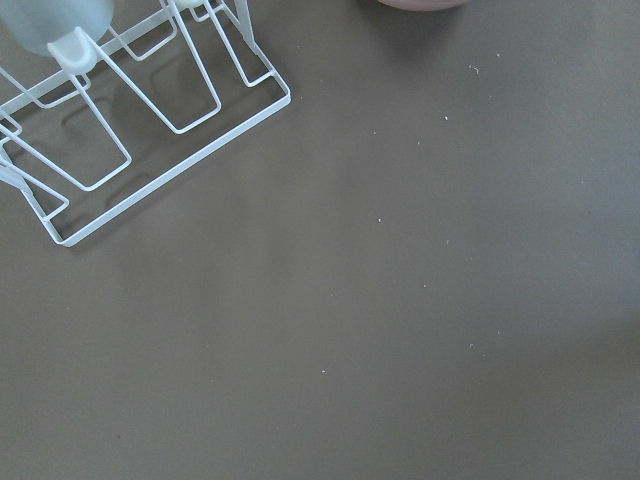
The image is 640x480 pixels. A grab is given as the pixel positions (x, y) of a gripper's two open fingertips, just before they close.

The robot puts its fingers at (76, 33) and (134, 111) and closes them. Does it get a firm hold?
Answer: Yes

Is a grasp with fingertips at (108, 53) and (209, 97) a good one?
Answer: No

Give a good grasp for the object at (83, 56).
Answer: [[38, 74], [148, 59]]

